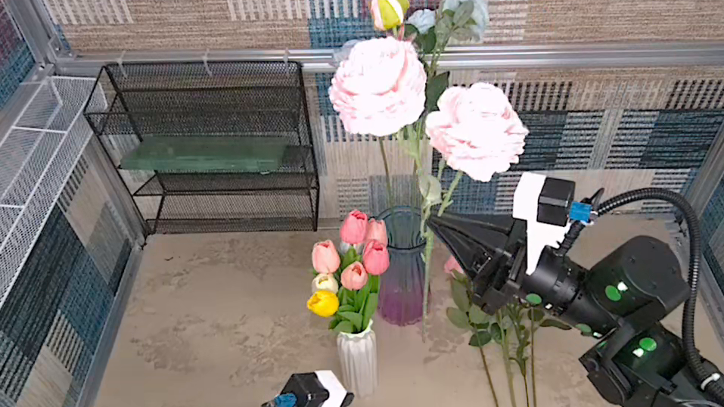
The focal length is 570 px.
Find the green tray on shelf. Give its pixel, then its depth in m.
(177, 153), 0.994 m
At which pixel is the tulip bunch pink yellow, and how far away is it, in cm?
(346, 276), 73.3 cm
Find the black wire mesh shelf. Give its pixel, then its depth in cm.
(202, 146), 110.3 cm
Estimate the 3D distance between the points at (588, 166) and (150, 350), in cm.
92.4
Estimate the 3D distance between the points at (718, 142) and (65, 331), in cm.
125.3
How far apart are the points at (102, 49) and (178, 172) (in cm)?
26.7
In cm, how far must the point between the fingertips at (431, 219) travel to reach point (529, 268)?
10.9
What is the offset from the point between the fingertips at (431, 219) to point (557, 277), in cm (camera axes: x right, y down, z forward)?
11.8, 5.8, -2.6
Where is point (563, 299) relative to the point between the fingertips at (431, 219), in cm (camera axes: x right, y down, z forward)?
12.8, 8.0, -1.4
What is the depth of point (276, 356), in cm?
102.7
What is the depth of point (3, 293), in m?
0.692
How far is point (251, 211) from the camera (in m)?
1.247
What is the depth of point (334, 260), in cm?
74.6
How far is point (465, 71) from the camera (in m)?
1.007
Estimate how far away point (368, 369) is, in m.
0.905
